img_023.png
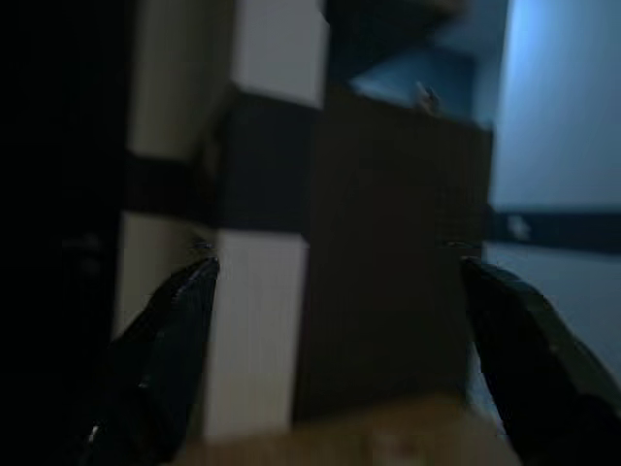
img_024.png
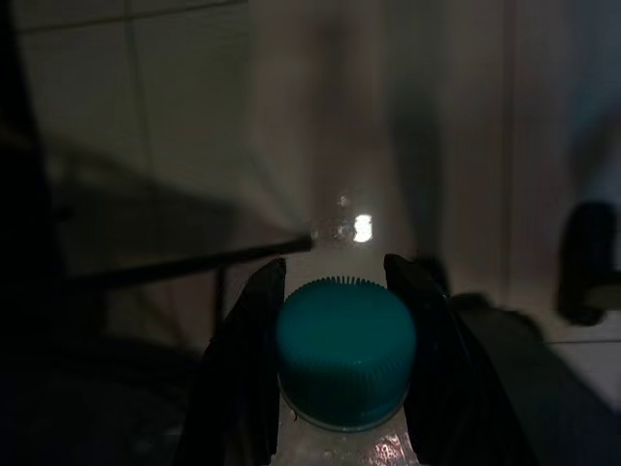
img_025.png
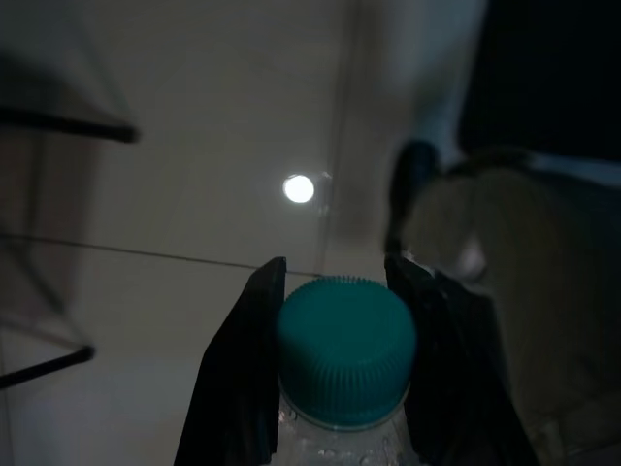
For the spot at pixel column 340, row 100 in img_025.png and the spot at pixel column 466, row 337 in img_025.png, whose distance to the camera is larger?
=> From the camera's viewpoint, the farther of the spot at pixel column 340, row 100 in img_025.png and the spot at pixel column 466, row 337 in img_025.png is the spot at pixel column 340, row 100 in img_025.png.
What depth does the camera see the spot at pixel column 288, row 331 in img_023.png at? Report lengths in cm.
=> The camera's distance to the spot at pixel column 288, row 331 in img_023.png comes out to 63.1 cm.
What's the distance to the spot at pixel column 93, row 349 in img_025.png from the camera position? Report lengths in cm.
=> The distance from the camera to the spot at pixel column 93, row 349 in img_025.png is 70.2 cm.
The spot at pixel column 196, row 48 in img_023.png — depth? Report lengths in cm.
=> The camera's distance to the spot at pixel column 196, row 48 in img_023.png comes out to 83.7 cm.
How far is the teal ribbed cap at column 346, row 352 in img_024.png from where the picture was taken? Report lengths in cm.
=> Along the camera's viewing axis, the teal ribbed cap at column 346, row 352 in img_024.png is 6.9 cm out.
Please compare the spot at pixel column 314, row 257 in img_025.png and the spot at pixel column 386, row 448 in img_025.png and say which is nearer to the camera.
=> Of the spot at pixel column 386, row 448 in img_025.png and the spot at pixel column 314, row 257 in img_025.png, the one nearer the lens is the spot at pixel column 386, row 448 in img_025.png.
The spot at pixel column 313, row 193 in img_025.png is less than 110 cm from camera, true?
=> Yes
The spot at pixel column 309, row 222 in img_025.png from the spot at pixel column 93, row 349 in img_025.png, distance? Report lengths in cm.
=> From the spot at pixel column 309, row 222 in img_025.png to the spot at pixel column 93, row 349 in img_025.png it is 45.9 cm.
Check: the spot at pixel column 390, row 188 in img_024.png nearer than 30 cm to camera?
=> No
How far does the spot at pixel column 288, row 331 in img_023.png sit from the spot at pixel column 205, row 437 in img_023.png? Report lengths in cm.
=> The spot at pixel column 205, row 437 in img_023.png and the spot at pixel column 288, row 331 in img_023.png sit about 19.4 cm from each other.
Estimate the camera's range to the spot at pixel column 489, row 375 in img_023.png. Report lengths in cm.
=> Relative to the camera, the spot at pixel column 489, row 375 in img_023.png sits at a depth of 9.0 cm.
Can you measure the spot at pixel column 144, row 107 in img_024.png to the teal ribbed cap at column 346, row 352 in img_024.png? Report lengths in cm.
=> The direct distance between the spot at pixel column 144, row 107 in img_024.png and the teal ribbed cap at column 346, row 352 in img_024.png works out to 71.2 cm.
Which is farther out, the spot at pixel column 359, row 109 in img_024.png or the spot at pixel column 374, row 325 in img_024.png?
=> Of the spot at pixel column 359, row 109 in img_024.png and the spot at pixel column 374, row 325 in img_024.png, the camera is farther from the spot at pixel column 359, row 109 in img_024.png.
